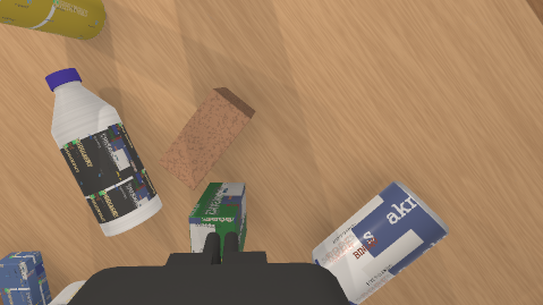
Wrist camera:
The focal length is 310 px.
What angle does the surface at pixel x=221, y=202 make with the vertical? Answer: ~0°
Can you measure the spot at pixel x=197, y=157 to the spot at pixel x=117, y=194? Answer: ~3.7 inches
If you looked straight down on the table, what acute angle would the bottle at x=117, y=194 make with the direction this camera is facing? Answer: ~25°
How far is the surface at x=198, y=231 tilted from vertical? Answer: ~90°
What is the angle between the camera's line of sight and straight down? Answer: ~13°
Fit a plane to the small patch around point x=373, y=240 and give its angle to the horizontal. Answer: ~36°
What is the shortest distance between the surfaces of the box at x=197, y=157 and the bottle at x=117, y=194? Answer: ~1.5 inches
